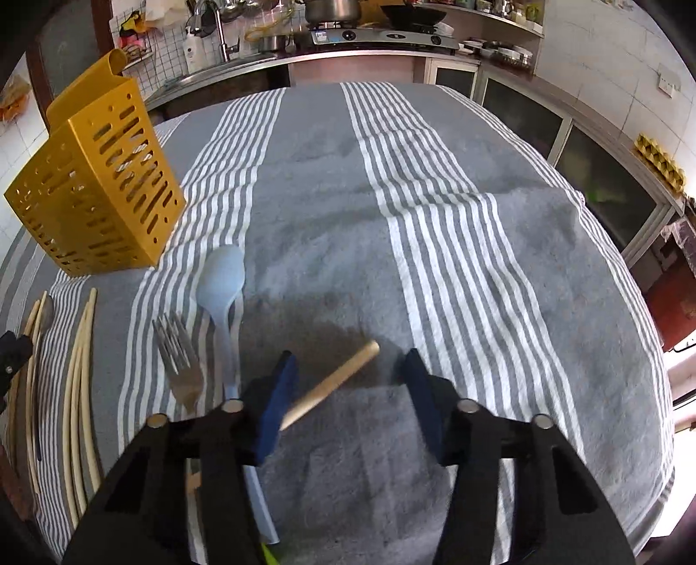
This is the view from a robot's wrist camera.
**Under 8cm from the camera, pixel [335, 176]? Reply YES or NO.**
NO.

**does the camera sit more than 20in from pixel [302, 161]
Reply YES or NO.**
NO.

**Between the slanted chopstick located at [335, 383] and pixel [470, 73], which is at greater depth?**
Pixel [470, 73].

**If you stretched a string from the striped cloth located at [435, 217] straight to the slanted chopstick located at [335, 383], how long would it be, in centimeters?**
11.7cm.

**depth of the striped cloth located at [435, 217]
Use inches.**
6.4in.

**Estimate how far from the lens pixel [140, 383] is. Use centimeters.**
11.3cm.

